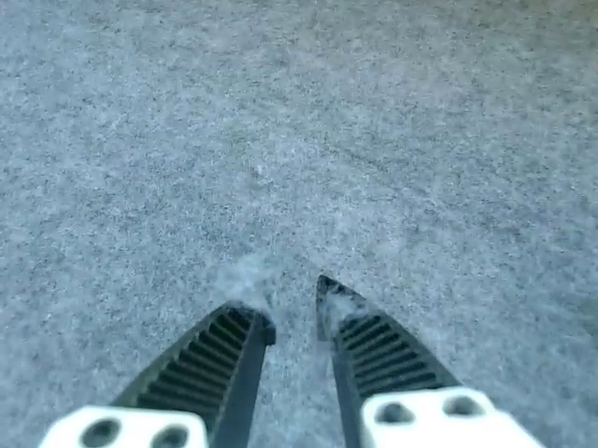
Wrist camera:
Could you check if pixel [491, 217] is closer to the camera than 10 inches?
yes

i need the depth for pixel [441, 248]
approx. 7.4 inches

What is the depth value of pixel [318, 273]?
approx. 7.4 inches

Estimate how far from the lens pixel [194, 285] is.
approx. 7.4 inches

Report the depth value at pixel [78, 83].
approx. 10.3 inches

